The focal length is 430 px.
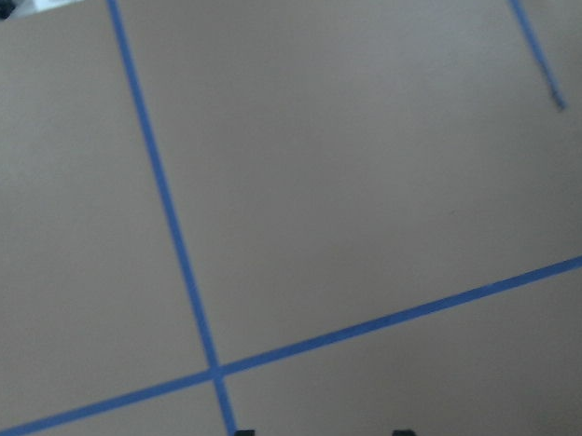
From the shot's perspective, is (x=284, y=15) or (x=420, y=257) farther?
(x=284, y=15)

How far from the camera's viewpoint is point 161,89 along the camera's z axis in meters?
0.414

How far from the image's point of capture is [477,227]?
400 mm

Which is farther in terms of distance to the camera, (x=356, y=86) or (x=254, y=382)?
(x=356, y=86)

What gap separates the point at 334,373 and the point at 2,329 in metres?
0.297

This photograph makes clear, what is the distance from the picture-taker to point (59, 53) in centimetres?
41.7

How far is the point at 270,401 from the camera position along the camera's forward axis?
14.91 inches

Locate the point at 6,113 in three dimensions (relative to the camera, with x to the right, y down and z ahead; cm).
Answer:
(-26.9, -9.9, 41.0)

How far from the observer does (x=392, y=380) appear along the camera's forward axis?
382 millimetres

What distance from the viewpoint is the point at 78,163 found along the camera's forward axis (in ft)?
1.326

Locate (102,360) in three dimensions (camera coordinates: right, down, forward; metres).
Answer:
(-0.166, 0.125, 0.382)

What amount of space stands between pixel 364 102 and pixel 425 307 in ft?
0.657

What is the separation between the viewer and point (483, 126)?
41.2 centimetres

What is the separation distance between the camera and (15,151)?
15.95 inches

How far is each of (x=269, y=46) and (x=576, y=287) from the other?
1.201 feet

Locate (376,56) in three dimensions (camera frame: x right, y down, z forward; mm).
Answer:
(83, -157, 420)

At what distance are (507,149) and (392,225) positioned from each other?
13.4cm

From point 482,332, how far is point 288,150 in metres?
0.242

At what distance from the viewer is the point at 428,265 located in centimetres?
39.5

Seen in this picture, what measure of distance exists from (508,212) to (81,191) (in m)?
0.396

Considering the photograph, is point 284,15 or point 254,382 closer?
point 254,382
